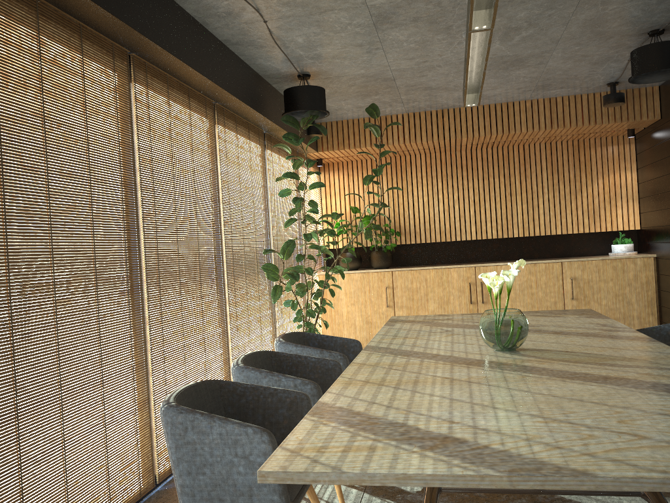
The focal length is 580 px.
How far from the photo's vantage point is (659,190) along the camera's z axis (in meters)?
7.82

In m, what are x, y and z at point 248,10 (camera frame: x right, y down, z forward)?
(-0.67, -1.87, 4.50)

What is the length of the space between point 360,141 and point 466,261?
105 inches

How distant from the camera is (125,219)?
13.2 ft

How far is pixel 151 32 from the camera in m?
3.88

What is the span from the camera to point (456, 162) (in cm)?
945

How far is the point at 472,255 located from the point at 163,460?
6446 mm

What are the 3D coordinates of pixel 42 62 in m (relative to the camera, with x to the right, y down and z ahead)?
(-1.60, -1.03, 3.16)

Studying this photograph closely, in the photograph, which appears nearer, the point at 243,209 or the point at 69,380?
the point at 69,380

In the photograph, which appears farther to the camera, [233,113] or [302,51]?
[233,113]

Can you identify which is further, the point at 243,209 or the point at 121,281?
the point at 243,209

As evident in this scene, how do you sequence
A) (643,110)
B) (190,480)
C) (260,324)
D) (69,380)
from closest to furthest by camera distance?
(190,480)
(69,380)
(260,324)
(643,110)

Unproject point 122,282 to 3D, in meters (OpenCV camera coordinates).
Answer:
(-1.39, 0.20, 3.79)

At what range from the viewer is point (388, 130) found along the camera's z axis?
8324 millimetres

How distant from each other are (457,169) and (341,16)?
4.95 meters

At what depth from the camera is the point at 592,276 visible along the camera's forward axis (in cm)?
829

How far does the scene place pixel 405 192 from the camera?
9.42m

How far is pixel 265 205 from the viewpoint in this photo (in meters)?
6.81

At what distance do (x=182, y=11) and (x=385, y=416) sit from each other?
348 centimetres

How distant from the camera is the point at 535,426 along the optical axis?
2.06 m

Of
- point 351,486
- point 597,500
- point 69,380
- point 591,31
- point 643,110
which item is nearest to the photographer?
point 69,380

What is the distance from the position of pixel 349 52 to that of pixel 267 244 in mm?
2389

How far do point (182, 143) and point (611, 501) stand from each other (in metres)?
3.98
